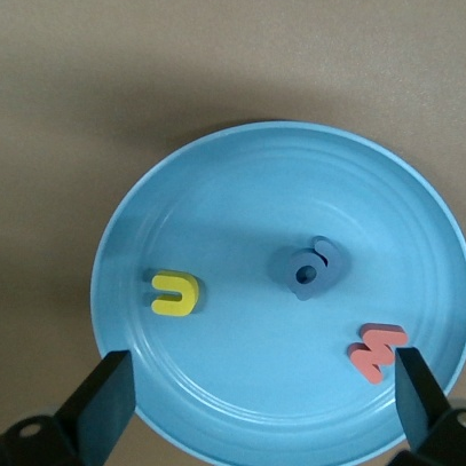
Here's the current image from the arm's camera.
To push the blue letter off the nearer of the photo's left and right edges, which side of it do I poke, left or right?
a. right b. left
b. left
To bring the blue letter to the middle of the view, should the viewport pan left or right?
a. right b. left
a. right
